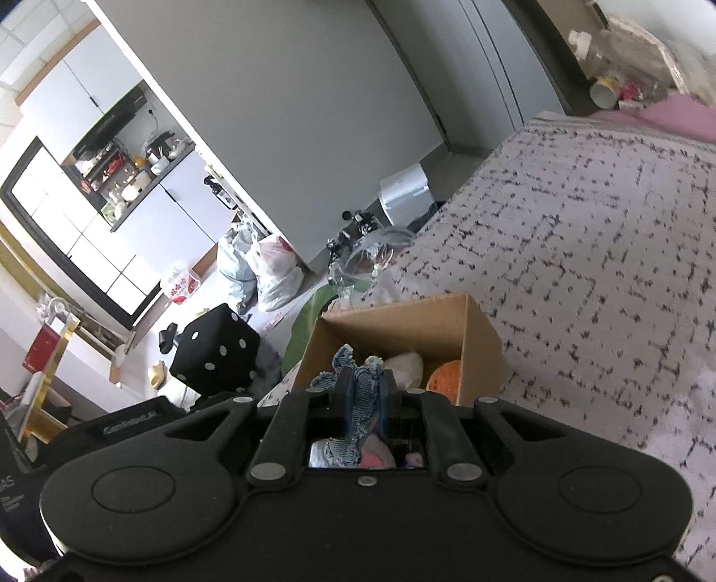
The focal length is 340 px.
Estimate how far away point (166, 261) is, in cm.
214.0
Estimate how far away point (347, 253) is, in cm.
124.0
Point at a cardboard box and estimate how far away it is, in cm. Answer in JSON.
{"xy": [446, 328], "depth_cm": 27.8}
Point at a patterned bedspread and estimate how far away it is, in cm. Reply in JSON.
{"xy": [580, 237], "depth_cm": 31.9}
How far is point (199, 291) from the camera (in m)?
2.092
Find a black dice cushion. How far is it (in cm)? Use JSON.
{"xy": [215, 358], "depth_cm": 107.4}
